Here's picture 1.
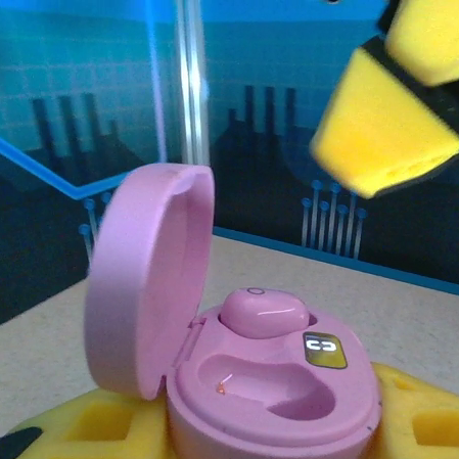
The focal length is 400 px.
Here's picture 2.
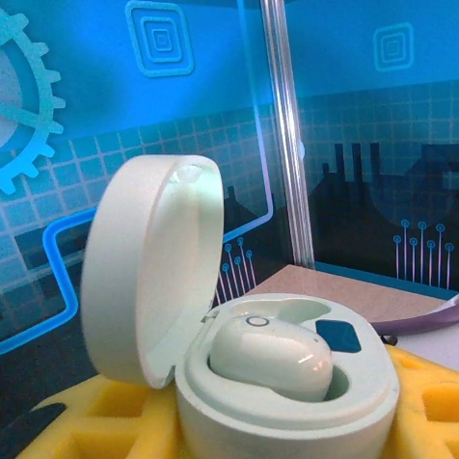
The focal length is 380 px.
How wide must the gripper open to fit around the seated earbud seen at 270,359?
1.2 cm.
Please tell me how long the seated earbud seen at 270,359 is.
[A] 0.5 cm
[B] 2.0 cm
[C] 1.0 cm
B
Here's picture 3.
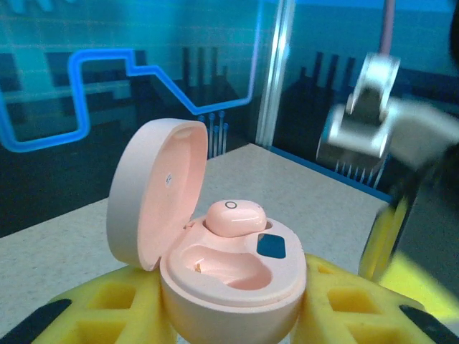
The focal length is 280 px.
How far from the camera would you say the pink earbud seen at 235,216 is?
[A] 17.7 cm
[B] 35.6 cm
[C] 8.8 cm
C
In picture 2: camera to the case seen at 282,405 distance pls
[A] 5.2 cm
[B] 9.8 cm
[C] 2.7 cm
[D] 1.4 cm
A
